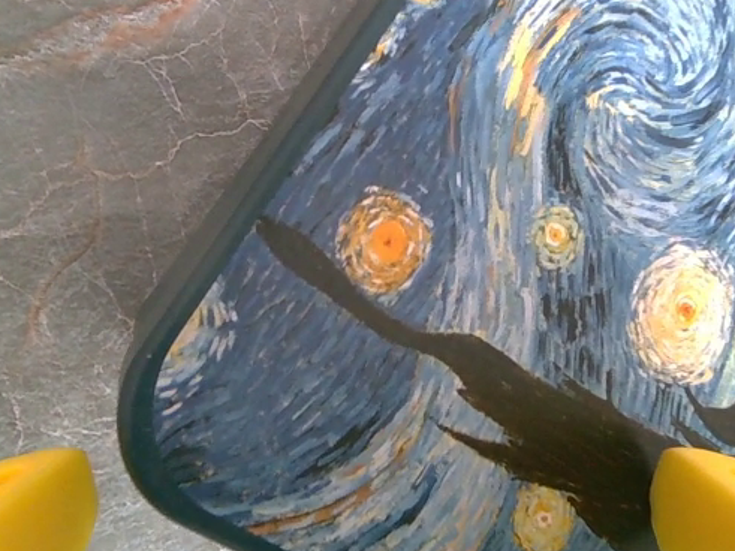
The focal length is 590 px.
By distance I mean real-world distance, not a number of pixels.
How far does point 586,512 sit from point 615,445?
1.2 centimetres

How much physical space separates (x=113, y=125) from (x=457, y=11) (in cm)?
8.6

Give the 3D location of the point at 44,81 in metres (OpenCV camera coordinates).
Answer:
(-0.070, -0.042, 0.124)

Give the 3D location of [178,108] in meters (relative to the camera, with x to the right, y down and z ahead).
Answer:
(-0.044, -0.039, 0.135)

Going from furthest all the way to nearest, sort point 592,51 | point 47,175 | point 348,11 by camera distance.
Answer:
point 348,11
point 47,175
point 592,51

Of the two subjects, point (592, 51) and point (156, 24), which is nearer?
point (592, 51)

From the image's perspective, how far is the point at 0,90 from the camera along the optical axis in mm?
121

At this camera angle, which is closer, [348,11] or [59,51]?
[59,51]

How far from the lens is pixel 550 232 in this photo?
3.45 inches

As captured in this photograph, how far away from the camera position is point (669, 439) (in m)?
0.097

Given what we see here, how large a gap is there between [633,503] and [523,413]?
2.6 cm

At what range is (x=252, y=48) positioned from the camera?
5.56 inches

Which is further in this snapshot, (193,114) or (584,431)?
(193,114)

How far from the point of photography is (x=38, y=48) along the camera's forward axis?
12.4cm

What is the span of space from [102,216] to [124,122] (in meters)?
0.022

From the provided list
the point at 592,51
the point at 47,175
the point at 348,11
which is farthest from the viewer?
the point at 348,11

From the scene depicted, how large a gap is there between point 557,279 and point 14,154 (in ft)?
0.368

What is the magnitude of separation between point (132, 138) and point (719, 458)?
0.419ft

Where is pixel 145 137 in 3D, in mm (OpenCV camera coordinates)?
(-51, -32, 133)

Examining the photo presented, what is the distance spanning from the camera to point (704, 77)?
95 mm

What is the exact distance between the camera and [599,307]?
0.299 ft

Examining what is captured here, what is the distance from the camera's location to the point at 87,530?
0.312 ft

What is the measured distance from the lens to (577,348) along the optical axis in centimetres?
9.0
